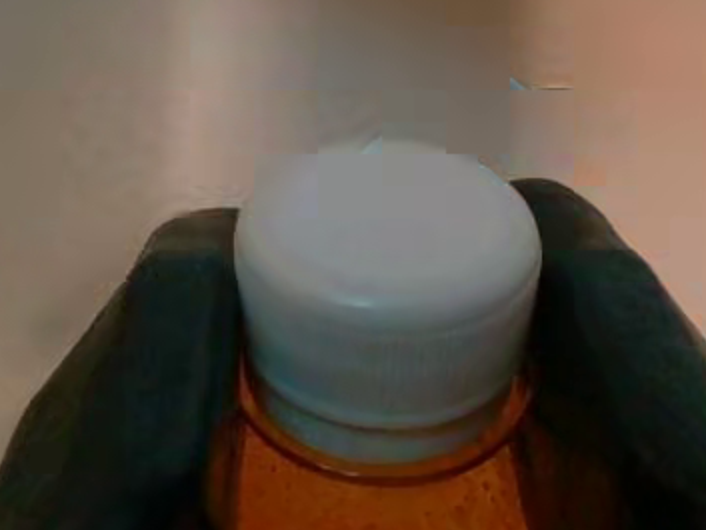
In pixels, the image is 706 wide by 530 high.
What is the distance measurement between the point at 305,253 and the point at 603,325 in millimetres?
25

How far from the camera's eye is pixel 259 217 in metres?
0.07

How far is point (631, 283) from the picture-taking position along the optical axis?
70mm

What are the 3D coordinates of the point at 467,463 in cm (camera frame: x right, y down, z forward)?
(1.0, 1.8, 7.7)

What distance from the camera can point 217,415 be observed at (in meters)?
0.06

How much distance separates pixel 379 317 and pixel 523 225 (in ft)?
0.06

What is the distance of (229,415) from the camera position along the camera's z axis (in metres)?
0.06

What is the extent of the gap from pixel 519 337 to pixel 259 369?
0.076ft

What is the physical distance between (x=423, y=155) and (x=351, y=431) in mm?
28

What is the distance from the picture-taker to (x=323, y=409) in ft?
0.23

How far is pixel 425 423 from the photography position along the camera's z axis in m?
0.07

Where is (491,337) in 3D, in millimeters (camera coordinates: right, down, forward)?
(11, 6, 69)

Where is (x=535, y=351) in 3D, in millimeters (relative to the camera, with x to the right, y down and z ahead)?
(17, 8, 76)

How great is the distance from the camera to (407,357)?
0.220 feet

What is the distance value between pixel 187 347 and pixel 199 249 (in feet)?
0.04

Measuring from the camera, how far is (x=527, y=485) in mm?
79

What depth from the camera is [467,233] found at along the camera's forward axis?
0.236 ft
